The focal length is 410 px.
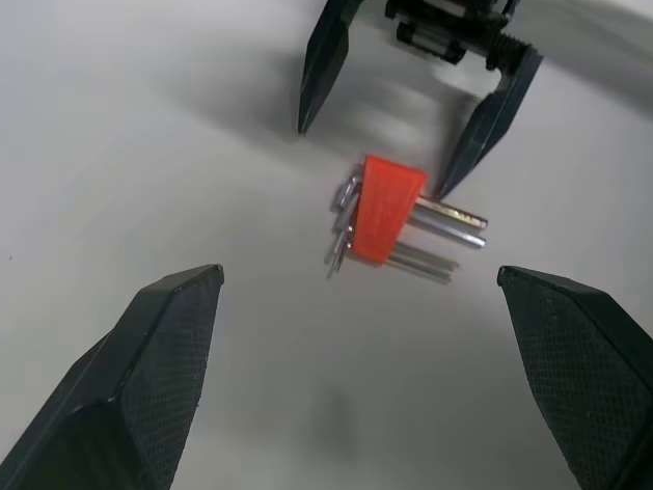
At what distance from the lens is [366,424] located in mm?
146

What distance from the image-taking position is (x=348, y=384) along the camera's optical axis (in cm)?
15.3

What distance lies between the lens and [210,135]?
19.9 centimetres

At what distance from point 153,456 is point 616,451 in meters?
0.07

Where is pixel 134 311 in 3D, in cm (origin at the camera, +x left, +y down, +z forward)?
(3.3, 1.2, 7.0)

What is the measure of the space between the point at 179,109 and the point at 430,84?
133 mm

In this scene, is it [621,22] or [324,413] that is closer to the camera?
[324,413]

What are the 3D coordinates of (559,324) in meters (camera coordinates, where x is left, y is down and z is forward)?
(-0.044, 0.015, 0.078)

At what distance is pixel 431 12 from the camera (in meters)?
0.18

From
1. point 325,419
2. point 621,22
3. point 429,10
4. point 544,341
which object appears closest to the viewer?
point 544,341

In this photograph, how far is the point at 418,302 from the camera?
172 millimetres

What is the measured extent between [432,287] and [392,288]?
1.7 centimetres

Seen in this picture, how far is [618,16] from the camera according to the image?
26.3cm

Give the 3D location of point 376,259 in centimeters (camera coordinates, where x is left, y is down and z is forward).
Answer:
(-2.1, 0.6, 17.1)

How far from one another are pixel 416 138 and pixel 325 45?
6.5 cm

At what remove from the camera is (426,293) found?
17.4 centimetres

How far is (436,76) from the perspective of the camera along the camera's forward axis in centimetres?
22.6

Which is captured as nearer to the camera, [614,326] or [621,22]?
[614,326]

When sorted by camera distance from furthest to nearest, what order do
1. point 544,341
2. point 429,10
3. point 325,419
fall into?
1. point 429,10
2. point 325,419
3. point 544,341

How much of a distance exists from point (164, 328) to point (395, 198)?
12.5 centimetres

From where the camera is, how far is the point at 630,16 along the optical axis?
26.4 cm

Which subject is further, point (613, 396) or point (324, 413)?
point (324, 413)

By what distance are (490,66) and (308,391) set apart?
6.54 inches
